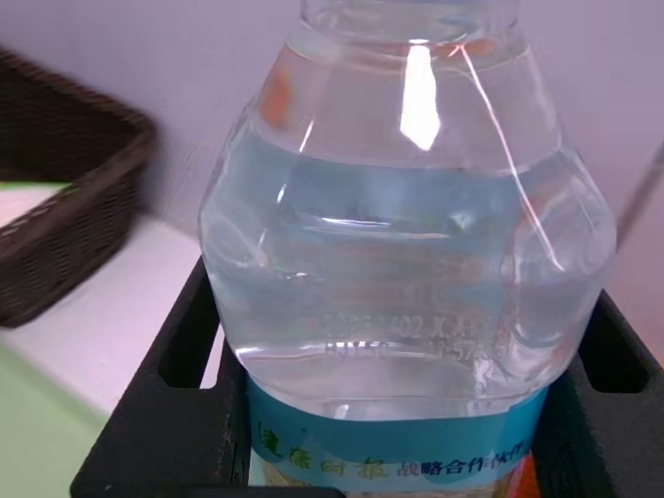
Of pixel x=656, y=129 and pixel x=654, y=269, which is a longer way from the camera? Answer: Of pixel x=656, y=129 and pixel x=654, y=269, the camera is farther from pixel x=654, y=269.
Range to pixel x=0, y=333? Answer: The estimated depth of pixel x=0, y=333 from the camera is 16 inches.
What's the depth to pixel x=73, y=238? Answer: From where the picture was taken, pixel x=73, y=238 is about 16 inches away.
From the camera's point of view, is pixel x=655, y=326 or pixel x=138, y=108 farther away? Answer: Of the two, pixel x=138, y=108 and pixel x=655, y=326, the farther is pixel x=138, y=108.
